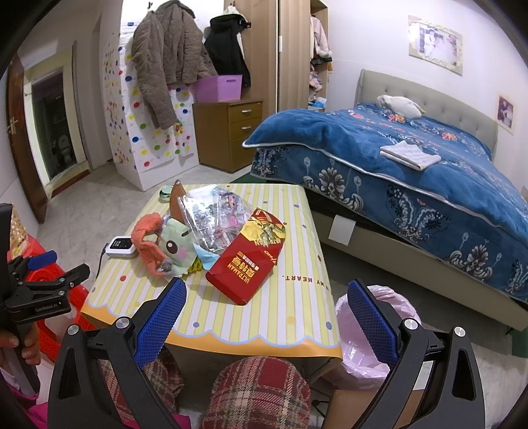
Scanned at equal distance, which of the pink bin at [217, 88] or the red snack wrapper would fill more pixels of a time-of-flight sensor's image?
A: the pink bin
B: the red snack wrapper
A
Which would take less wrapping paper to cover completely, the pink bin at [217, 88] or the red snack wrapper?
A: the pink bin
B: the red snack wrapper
B
